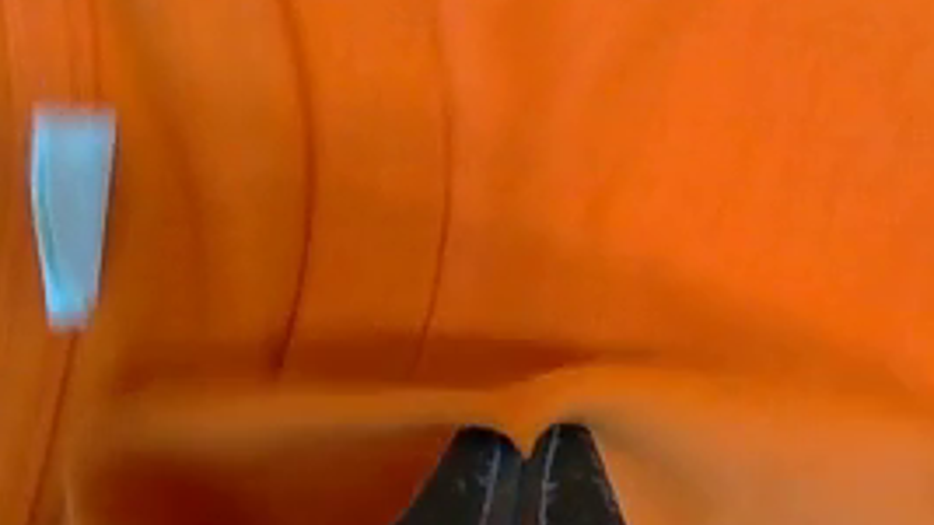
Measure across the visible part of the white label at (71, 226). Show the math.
Actual size: about 3.2 cm
Opposite edges: (71, 110), (71, 330)
Size in pixels = 330 - 110 = 220 px
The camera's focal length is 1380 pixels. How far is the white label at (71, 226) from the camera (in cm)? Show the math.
Distance = focal length * actual size / size in pixels = 1380 * 3.2 / 220 = 20.1 cm
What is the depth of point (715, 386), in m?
0.230
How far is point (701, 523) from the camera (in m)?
0.236
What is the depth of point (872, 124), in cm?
22.6
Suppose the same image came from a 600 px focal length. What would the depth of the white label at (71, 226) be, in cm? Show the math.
Distance = focal length * actual size / size in pixels = 600 * 3.2 / 220 = 8.7 cm
